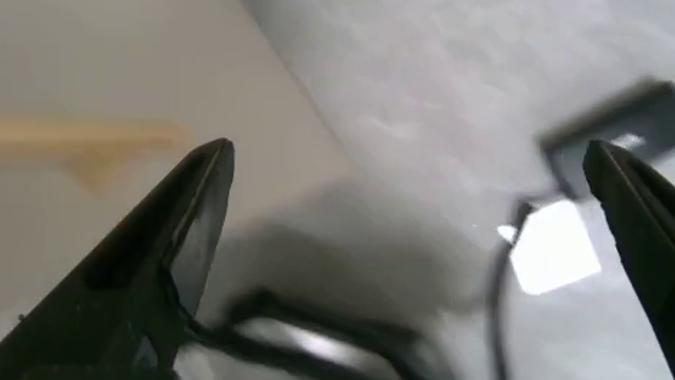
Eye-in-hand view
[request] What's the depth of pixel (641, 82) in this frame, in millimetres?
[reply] Maybe 625 millimetres.
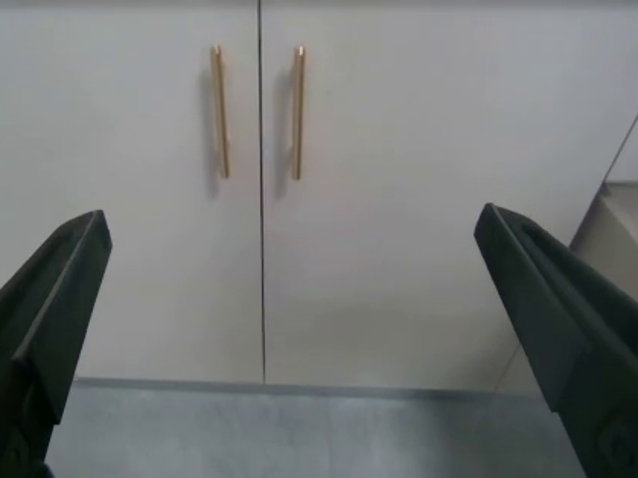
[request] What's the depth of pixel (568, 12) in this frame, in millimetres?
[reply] Maybe 494 millimetres.
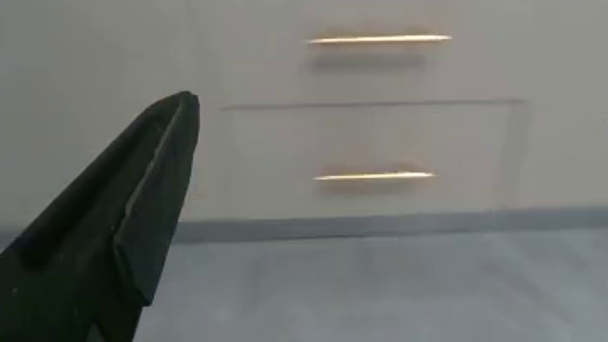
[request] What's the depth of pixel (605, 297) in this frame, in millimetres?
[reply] Maybe 820 millimetres.
